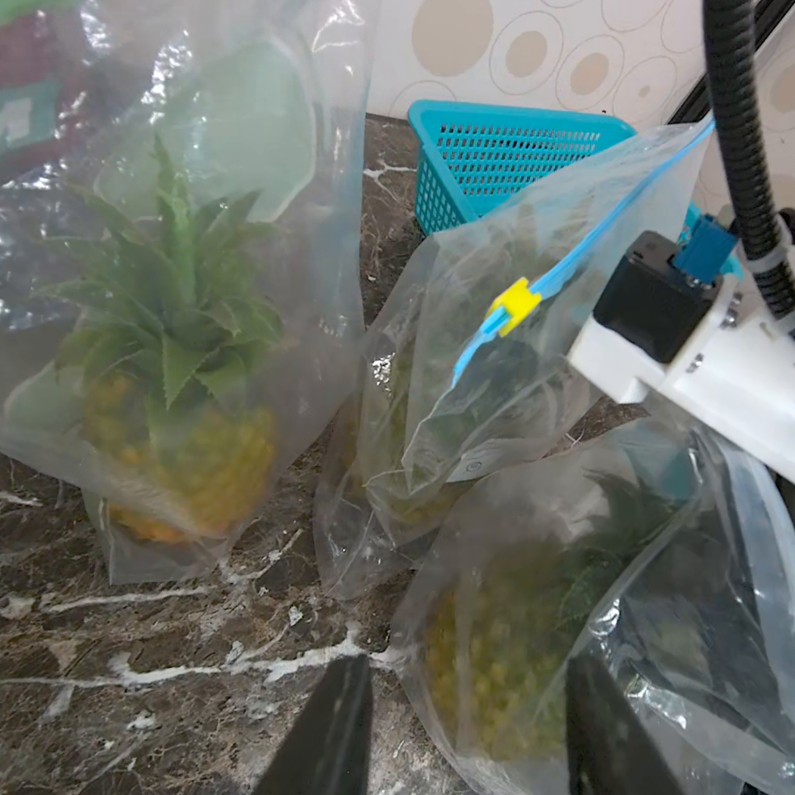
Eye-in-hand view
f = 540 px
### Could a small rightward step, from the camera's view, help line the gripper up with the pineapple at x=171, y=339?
no

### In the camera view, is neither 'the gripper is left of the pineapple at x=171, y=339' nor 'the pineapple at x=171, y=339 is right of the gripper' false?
no

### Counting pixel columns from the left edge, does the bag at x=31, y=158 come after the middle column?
no

